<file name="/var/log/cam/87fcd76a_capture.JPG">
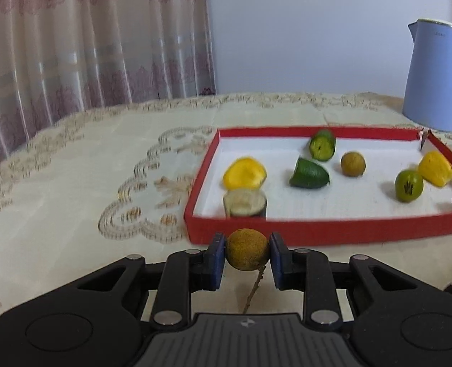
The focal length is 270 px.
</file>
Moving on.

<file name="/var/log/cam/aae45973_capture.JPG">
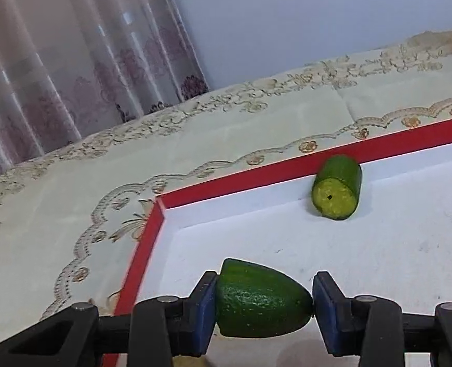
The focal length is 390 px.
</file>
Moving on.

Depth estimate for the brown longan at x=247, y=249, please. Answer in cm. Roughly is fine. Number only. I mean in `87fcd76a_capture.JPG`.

13

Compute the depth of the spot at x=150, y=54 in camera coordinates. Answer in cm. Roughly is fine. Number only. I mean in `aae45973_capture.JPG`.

119

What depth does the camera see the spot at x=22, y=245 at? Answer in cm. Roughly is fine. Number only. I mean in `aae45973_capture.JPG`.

41

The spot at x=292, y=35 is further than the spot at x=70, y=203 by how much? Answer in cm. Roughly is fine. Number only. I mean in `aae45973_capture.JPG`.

70

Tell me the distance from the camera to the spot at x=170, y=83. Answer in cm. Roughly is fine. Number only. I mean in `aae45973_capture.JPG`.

127

